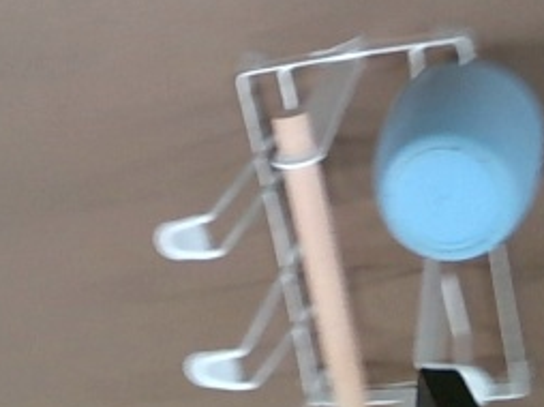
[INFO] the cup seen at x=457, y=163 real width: 7 centimetres
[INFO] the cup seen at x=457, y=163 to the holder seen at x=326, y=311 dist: 8 centimetres
